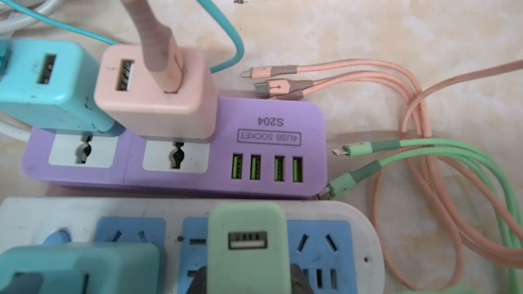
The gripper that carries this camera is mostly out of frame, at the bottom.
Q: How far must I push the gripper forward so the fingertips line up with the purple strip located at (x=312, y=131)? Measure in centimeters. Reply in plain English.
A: Along the gripper's pointing direction, the purple strip located at (x=312, y=131) lies ahead of the fingertips by 6.0 cm.
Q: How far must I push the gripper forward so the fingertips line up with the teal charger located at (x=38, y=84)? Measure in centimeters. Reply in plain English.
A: Along the gripper's pointing direction, the teal charger located at (x=38, y=84) lies ahead of the fingertips by 3.1 cm.
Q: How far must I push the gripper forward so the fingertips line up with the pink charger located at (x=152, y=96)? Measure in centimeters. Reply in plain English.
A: Along the gripper's pointing direction, the pink charger located at (x=152, y=96) lies ahead of the fingertips by 2.6 cm.
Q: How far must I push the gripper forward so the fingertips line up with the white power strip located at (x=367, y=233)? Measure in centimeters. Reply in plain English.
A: Along the gripper's pointing direction, the white power strip located at (x=367, y=233) lies ahead of the fingertips by 2.6 cm.
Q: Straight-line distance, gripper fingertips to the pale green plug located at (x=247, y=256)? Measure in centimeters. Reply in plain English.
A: The pale green plug located at (x=247, y=256) is located 2.3 cm from the end effector's fingertips.
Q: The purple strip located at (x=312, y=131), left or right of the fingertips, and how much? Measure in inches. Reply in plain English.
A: The side-to-side move that centers the gripper on the purple strip located at (x=312, y=131) is 1.4 in to the right.
